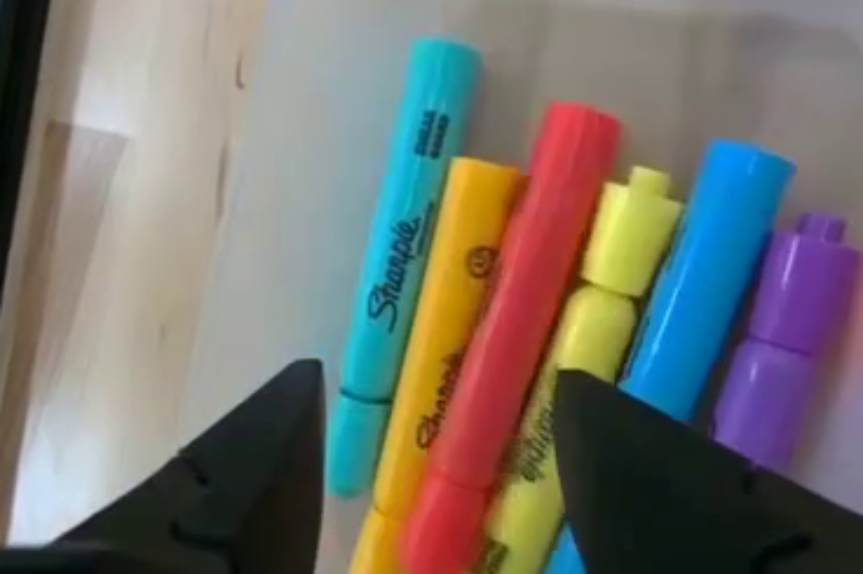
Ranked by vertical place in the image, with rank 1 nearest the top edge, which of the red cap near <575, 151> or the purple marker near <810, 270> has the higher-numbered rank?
the purple marker

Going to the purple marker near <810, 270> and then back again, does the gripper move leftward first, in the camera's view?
no

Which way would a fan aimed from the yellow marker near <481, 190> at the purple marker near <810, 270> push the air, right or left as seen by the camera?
right

